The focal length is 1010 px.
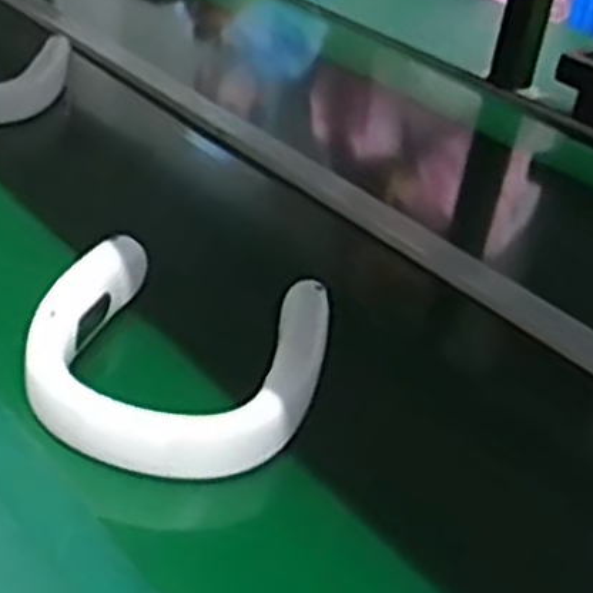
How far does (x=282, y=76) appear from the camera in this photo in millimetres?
2381

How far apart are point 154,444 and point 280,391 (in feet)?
0.276

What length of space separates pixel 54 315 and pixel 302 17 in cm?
170.8

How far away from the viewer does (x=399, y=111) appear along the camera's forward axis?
206.0cm

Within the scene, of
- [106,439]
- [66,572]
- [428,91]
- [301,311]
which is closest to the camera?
[66,572]

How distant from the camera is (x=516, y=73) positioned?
1.365 m

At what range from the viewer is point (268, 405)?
618 mm

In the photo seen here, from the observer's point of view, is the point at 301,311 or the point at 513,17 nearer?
the point at 301,311

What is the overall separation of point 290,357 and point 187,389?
0.386ft

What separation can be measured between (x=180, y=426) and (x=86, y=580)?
130 mm

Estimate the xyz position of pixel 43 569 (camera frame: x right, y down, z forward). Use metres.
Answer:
(-0.128, 0.138, 0.510)

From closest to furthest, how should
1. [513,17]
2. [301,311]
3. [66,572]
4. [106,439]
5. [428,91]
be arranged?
[66,572]
[106,439]
[301,311]
[513,17]
[428,91]

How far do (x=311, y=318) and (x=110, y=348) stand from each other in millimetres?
159

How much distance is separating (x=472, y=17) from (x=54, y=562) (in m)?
1.597

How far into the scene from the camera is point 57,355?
24.75 inches

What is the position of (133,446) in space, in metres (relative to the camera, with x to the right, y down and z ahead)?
(-0.099, 0.091, 0.615)

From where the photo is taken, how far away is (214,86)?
94.85 inches

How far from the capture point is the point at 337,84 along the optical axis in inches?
87.98

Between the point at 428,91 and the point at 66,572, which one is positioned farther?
the point at 428,91

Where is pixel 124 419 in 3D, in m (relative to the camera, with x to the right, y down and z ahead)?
(-0.105, 0.075, 0.615)

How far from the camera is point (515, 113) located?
4.559 feet

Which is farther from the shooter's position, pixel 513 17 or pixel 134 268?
pixel 513 17

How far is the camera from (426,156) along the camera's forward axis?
2.051m
